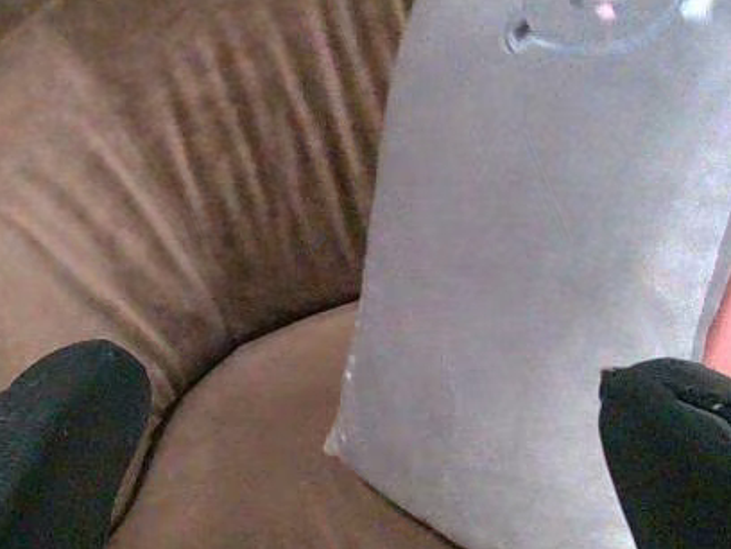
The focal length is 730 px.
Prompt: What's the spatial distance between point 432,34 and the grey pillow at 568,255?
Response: Somewhere around 6.1 in.

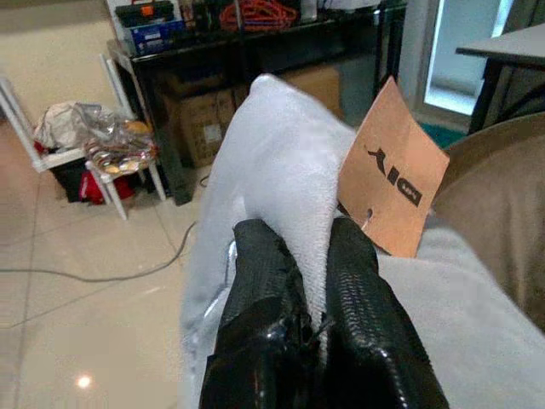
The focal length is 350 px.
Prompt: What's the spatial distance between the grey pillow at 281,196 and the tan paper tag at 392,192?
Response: Somewhere around 2.9 in.

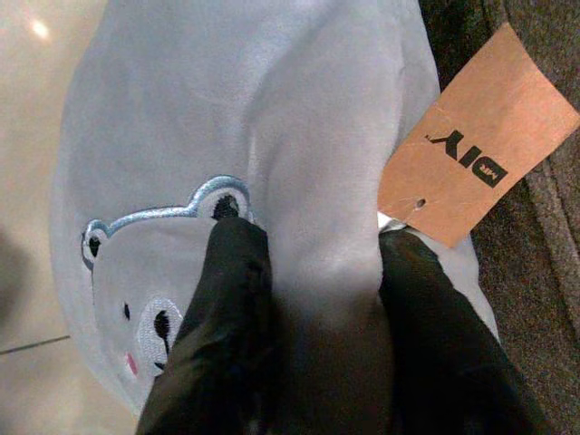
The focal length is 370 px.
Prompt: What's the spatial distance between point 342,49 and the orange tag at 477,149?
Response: Somewhere around 1.9 in.

